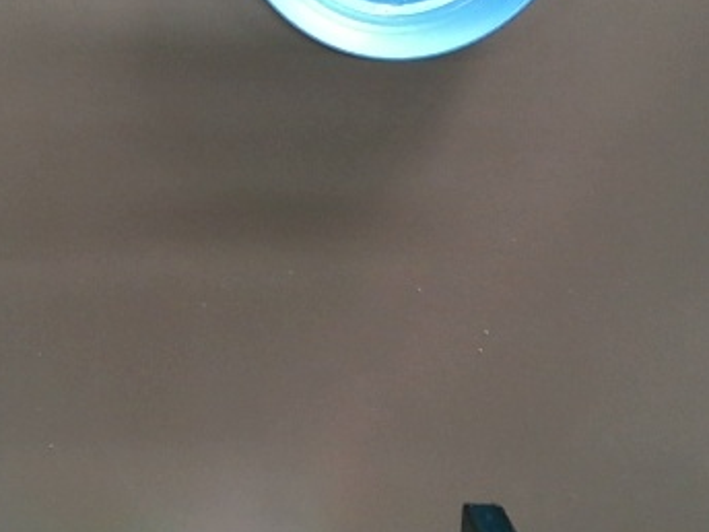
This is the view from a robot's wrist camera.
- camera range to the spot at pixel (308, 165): 52 centimetres.
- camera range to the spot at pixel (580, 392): 62 centimetres.
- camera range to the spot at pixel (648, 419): 64 centimetres.
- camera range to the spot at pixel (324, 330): 58 centimetres.
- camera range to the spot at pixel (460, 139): 52 centimetres.
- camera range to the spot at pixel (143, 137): 50 centimetres.
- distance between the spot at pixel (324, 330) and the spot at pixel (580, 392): 20 centimetres.
